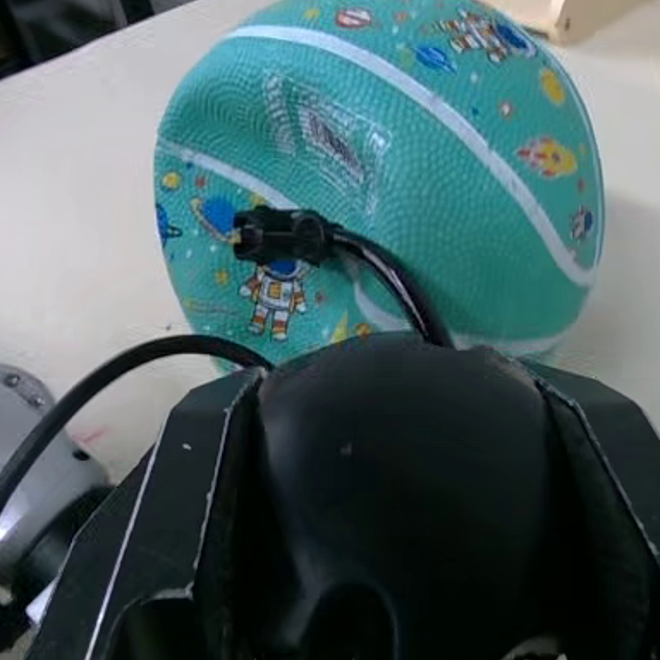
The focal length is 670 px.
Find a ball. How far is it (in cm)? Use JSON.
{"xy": [394, 109], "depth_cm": 20.5}
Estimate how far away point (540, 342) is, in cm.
24.8
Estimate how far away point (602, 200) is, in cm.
25.1
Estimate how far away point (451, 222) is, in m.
0.211
